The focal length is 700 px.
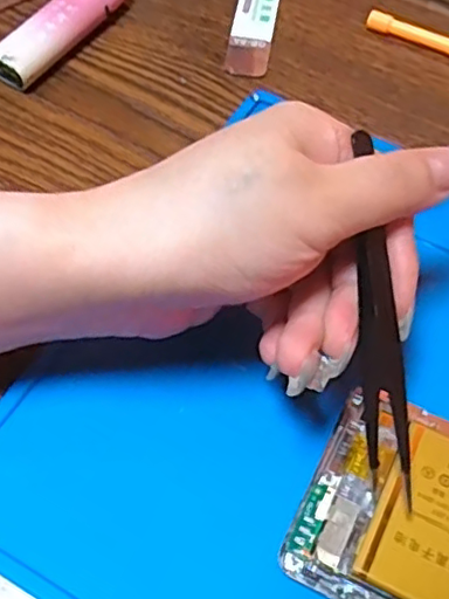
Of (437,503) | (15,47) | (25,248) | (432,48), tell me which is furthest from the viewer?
(432,48)

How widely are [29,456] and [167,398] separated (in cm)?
5.0

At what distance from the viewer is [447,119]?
32.9 cm

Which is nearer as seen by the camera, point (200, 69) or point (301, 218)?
point (301, 218)

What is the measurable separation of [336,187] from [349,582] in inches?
4.54

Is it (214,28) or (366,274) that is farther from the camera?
(214,28)

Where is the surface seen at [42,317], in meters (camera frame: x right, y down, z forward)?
(-0.052, 0.005, 0.199)

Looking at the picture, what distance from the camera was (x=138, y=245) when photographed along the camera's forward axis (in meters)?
0.19

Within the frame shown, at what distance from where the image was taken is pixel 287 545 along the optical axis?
8.31 inches

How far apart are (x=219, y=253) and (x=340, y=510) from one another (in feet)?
0.30

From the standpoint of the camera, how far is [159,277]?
0.19m

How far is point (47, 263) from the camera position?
0.612ft

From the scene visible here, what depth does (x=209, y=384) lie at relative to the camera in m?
0.24

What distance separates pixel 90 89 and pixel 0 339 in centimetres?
16.3

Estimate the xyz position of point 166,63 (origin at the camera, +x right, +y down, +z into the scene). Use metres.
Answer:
(-0.028, -0.112, 0.339)

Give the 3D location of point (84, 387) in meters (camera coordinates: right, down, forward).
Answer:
(-0.048, 0.031, 0.240)

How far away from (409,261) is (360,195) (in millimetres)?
31

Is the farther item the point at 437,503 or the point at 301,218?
the point at 437,503

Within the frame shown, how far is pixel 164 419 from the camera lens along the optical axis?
0.783ft

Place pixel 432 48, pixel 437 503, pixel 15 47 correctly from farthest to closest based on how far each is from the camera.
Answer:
pixel 432 48, pixel 15 47, pixel 437 503

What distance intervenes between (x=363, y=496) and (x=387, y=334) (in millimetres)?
52

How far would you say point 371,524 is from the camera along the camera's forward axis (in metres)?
0.21

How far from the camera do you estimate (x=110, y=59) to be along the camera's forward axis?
0.34 metres
